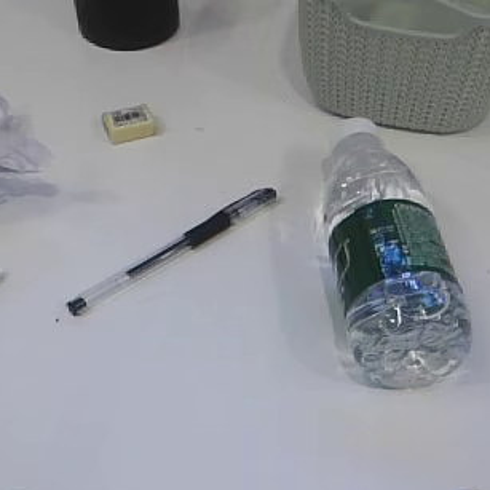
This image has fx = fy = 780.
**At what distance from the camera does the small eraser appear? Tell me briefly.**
Its depth is about 51.9 centimetres.

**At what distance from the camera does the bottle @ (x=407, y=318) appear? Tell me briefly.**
Its depth is about 35.7 centimetres.

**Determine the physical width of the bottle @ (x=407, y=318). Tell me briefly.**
It's about 5.4 centimetres across.

